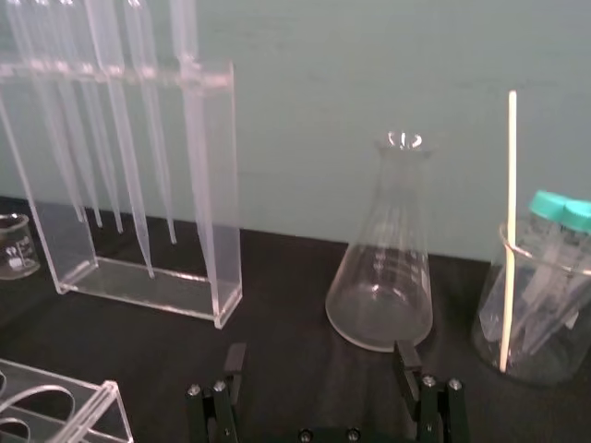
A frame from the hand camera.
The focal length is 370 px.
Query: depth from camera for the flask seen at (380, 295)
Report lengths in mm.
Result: 269 millimetres
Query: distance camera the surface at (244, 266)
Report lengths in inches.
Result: 14.1 inches
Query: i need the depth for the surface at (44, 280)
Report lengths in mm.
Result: 329 millimetres
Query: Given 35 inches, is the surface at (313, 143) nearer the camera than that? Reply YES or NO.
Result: YES
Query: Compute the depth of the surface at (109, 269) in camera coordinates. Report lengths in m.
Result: 0.341 metres
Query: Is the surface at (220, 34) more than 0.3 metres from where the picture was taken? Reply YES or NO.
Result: YES
